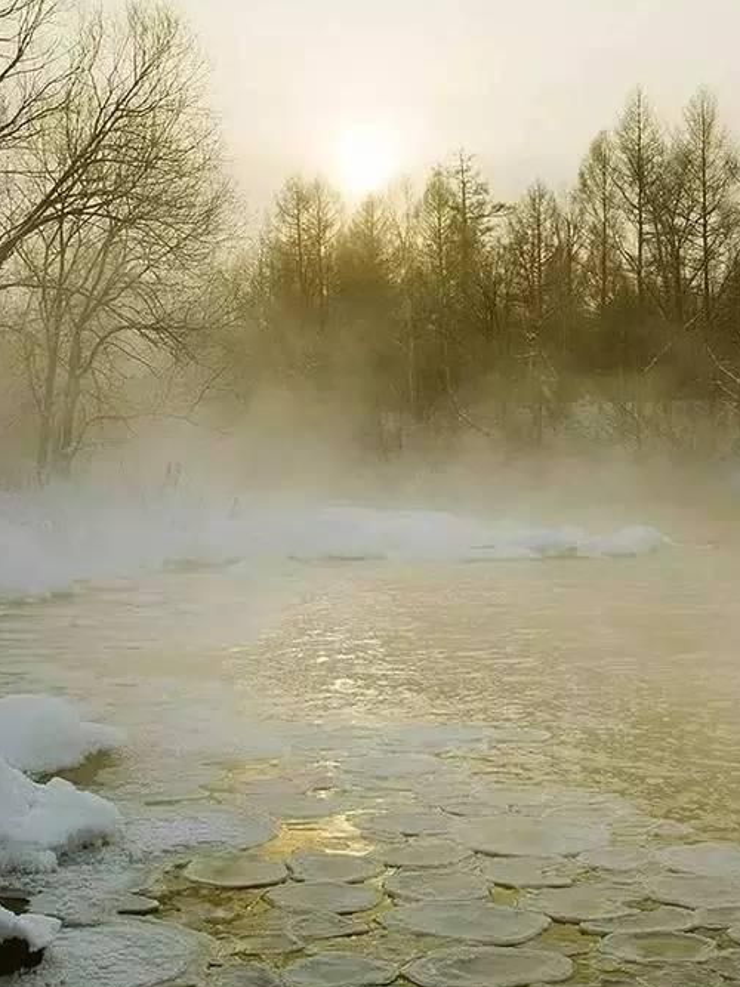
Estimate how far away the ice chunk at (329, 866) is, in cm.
361.9
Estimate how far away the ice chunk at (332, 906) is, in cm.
336.7
